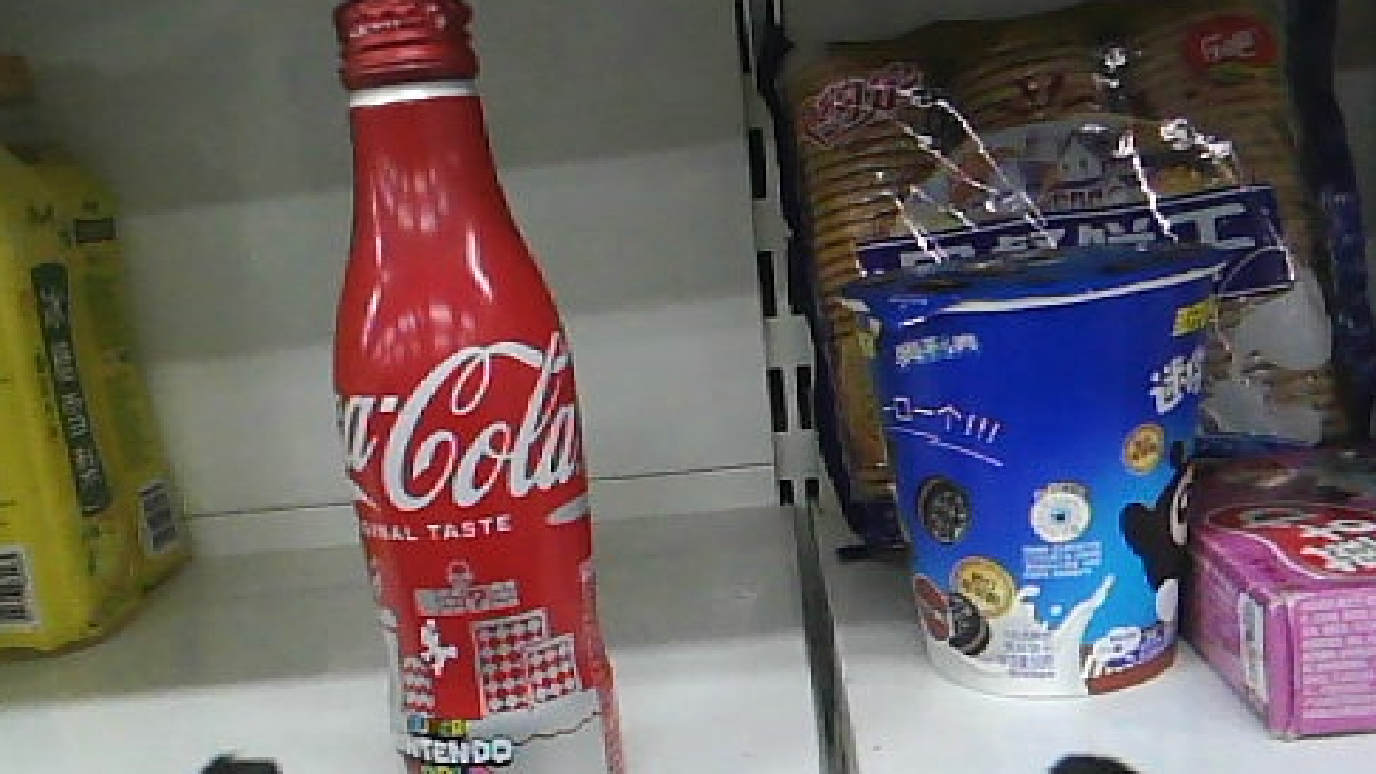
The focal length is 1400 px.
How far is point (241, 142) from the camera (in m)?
0.58
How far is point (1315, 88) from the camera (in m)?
0.50
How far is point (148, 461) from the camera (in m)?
0.59
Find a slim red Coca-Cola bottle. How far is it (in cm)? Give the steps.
Position in the image: (456, 396)
Opposite edges: (345, 444), (577, 411)
Span in pixels = √((577 - 345)² + (444 - 411)²) = 234 px
Actual span ≈ 4.9 cm
Depth = focal length × actual span / span in pixels = 1400 × 4.9 / 234 = 29.3 cm
